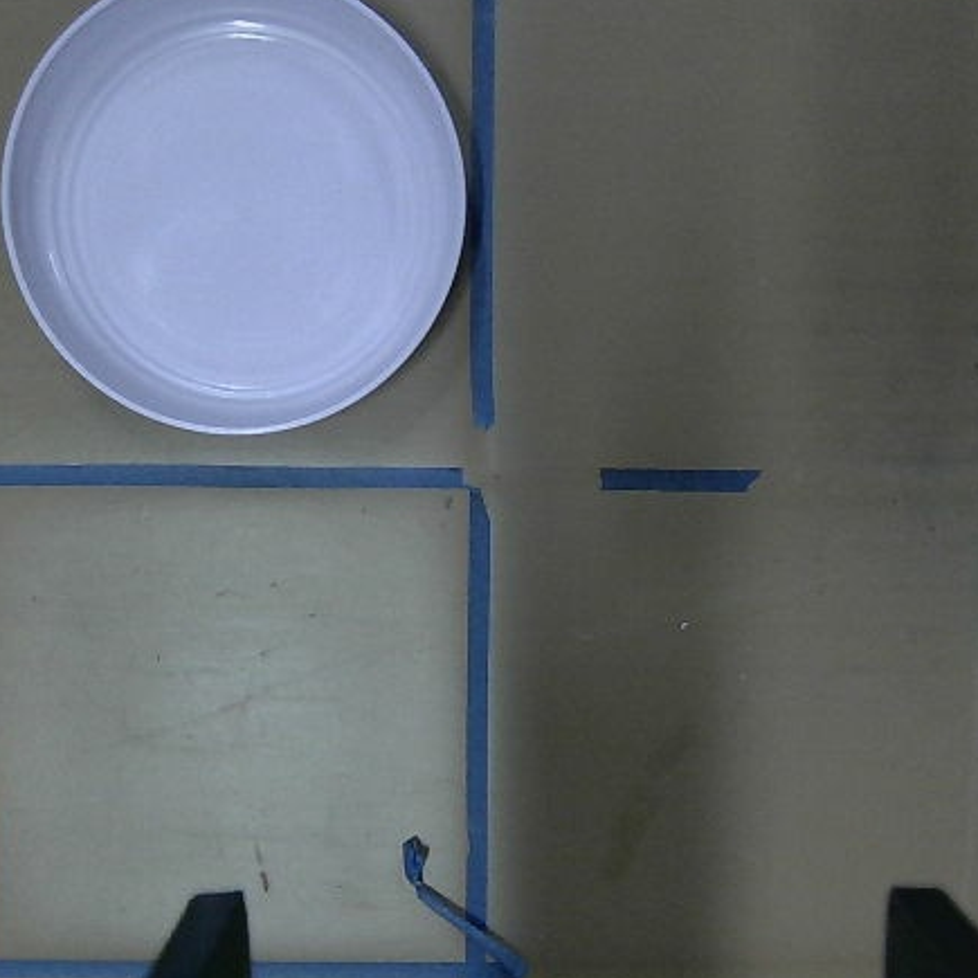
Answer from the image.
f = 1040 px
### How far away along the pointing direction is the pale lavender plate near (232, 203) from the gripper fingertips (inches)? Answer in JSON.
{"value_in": 12.8}

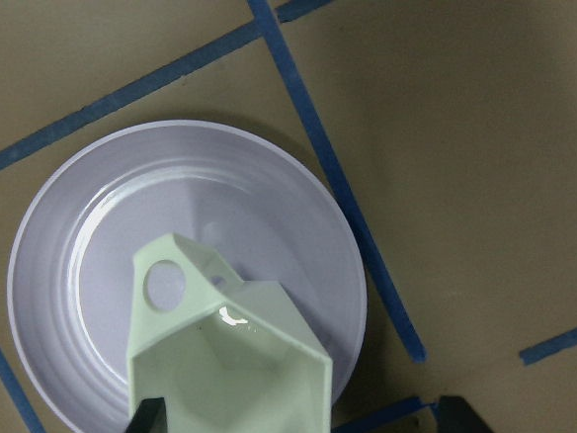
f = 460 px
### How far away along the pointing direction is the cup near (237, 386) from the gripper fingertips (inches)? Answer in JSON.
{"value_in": 4.0}

